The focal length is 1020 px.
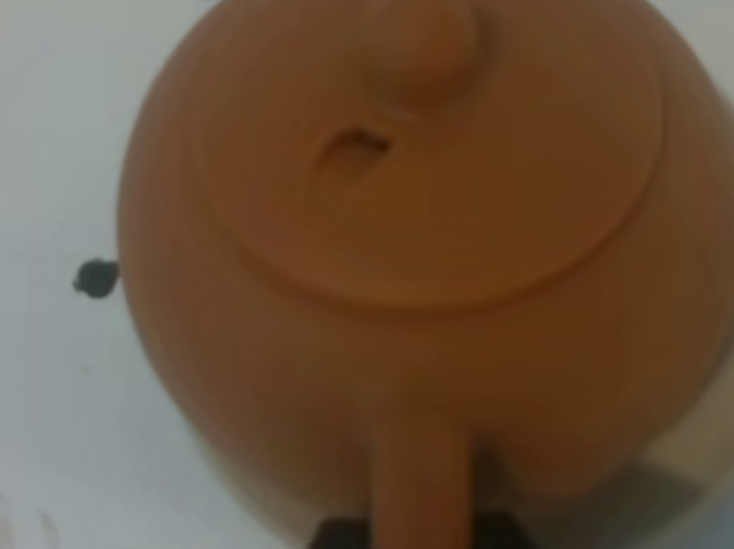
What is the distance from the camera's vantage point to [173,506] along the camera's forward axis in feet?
0.59

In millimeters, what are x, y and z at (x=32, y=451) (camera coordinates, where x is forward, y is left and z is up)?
(190, 62, -33)

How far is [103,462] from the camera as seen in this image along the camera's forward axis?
18.6cm

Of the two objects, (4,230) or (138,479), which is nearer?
(138,479)

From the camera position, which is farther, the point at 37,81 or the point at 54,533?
the point at 37,81

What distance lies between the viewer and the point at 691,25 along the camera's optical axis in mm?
199

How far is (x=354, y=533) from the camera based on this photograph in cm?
10.9

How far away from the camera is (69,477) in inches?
7.34

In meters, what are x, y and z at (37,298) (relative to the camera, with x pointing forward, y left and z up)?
(0.201, 0.064, -0.005)

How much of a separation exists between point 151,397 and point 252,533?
1.27 inches

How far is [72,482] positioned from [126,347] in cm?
2.7

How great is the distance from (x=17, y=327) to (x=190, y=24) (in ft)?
0.24

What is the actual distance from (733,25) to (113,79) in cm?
12.5

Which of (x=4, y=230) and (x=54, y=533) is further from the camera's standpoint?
(x=4, y=230)

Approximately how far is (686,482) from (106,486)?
0.332ft

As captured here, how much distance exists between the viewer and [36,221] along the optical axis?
0.21 meters

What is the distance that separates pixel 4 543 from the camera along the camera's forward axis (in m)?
0.18

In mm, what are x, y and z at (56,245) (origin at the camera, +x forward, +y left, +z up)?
(205, 62, 6)

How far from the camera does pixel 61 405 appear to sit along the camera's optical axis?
19.2cm

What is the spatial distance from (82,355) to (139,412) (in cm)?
1.7

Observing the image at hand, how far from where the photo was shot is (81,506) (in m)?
0.18
